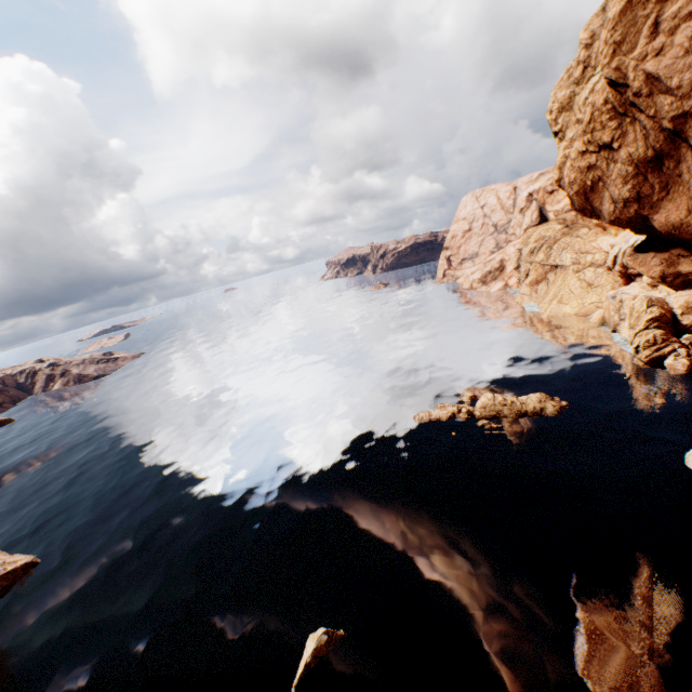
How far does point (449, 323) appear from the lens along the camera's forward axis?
79.6m

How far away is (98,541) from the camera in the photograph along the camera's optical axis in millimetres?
39406

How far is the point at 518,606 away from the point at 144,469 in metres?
51.2

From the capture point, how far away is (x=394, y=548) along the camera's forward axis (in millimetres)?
28812

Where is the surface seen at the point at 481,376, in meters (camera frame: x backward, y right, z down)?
(-52.34, 20.53, 4.66)

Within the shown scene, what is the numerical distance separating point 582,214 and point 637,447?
78.2 ft

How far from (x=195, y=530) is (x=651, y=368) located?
57279 mm

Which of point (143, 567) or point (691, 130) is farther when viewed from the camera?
point (143, 567)

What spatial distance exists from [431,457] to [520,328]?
132ft

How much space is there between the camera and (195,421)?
212 ft

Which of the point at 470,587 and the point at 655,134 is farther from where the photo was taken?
the point at 470,587

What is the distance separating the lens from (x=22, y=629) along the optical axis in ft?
101

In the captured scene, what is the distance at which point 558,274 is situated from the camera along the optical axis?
239 ft

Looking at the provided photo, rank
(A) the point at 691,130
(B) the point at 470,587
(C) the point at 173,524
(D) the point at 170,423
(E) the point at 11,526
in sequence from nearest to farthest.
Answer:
1. (A) the point at 691,130
2. (B) the point at 470,587
3. (C) the point at 173,524
4. (E) the point at 11,526
5. (D) the point at 170,423

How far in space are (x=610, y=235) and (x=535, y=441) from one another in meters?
54.3

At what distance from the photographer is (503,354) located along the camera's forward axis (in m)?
57.7

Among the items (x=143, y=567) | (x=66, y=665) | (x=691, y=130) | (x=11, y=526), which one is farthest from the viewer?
(x=11, y=526)

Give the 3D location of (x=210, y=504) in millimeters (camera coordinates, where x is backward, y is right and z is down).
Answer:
(-40469, -15871, 18527)

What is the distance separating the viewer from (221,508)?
3925 centimetres

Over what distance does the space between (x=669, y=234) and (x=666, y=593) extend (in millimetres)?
21331

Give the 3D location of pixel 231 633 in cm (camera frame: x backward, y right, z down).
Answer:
(-2567, -846, 2130)

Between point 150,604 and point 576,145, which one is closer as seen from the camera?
point 576,145

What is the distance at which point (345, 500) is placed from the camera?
1398 inches
